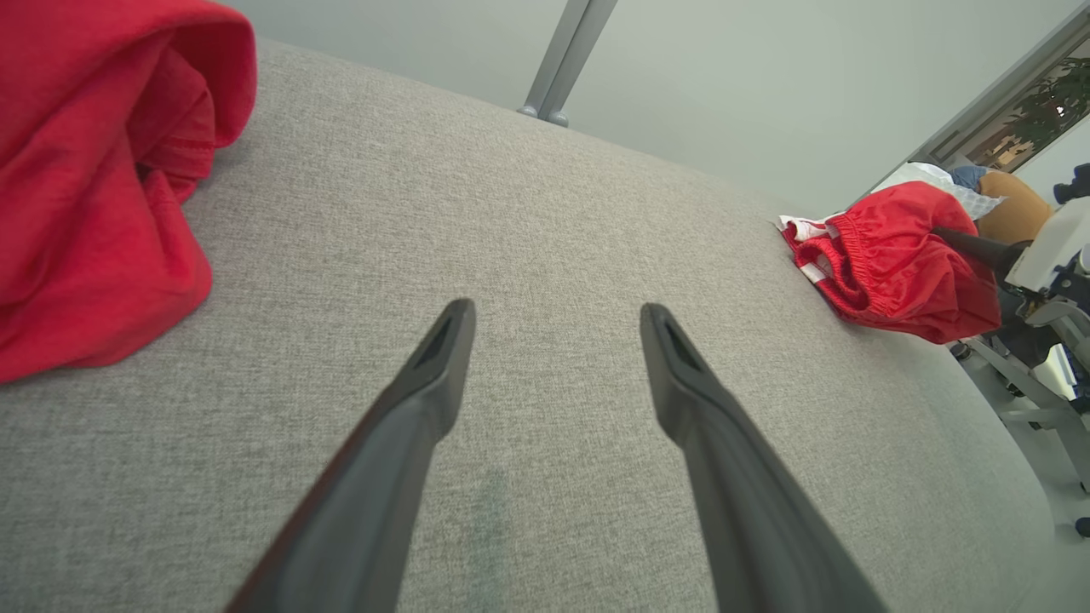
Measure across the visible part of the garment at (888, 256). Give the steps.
True size ≈ 13.0 cm
Edges: (871, 195), (910, 332)
Apparent size = √((910 - 871)² + (332 - 195)²) = 142 px
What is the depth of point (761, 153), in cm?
80.9
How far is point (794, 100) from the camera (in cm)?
72.2
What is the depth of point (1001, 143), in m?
2.469
